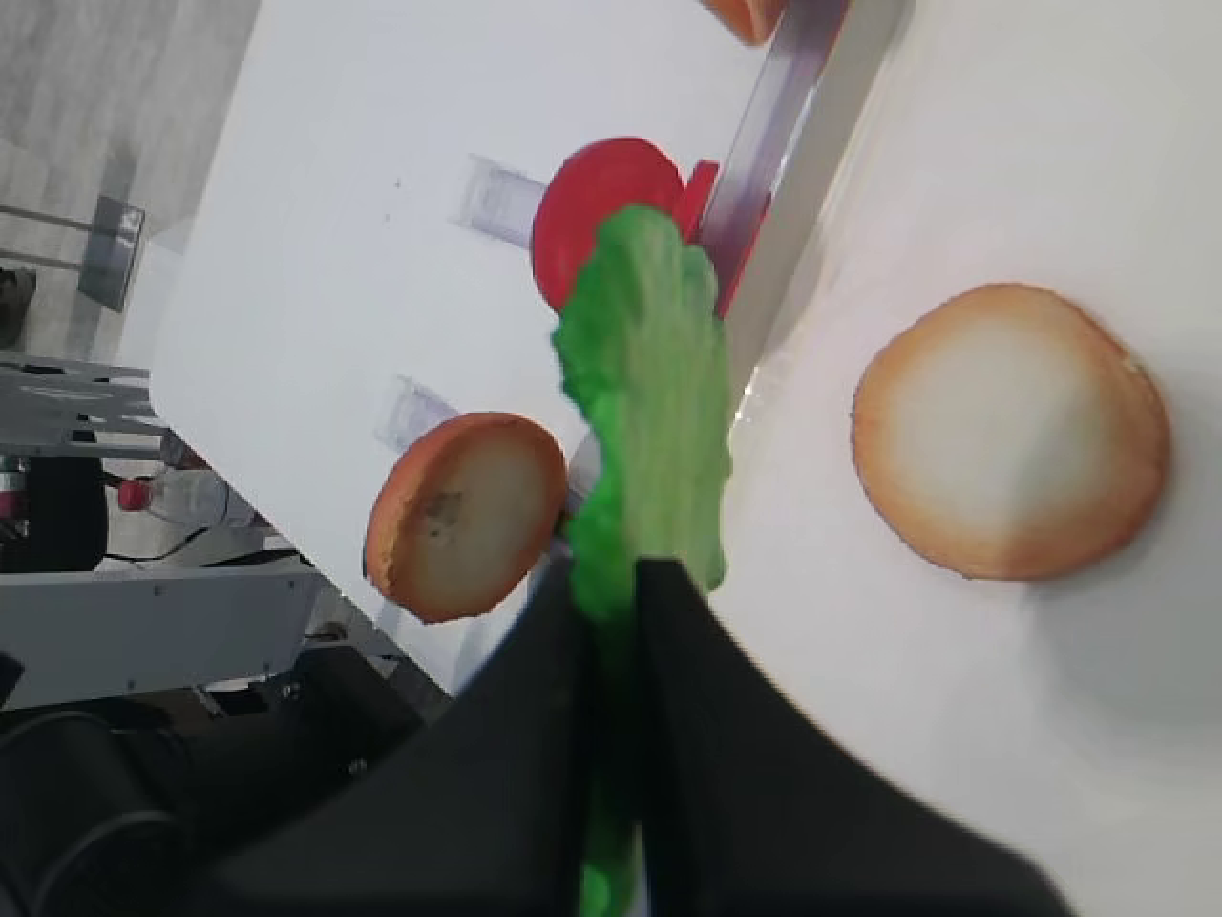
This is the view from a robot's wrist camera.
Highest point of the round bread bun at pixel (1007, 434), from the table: 2.0 centimeters
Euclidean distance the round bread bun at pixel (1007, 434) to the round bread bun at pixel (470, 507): 20.7 centimeters
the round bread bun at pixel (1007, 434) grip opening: 9.7 centimeters
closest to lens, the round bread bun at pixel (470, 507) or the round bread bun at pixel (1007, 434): The round bread bun at pixel (1007, 434)
